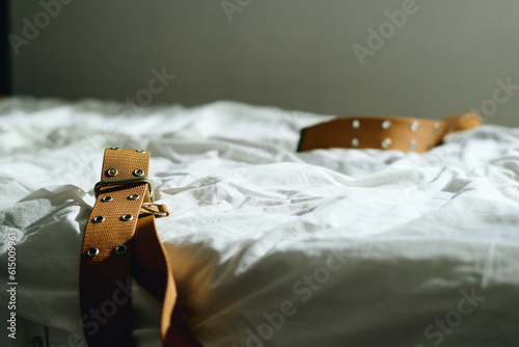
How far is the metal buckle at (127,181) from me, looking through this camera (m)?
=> about 0.651 m
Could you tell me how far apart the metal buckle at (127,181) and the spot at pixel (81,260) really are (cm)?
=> about 9.1 cm
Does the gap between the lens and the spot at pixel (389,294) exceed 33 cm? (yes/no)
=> yes
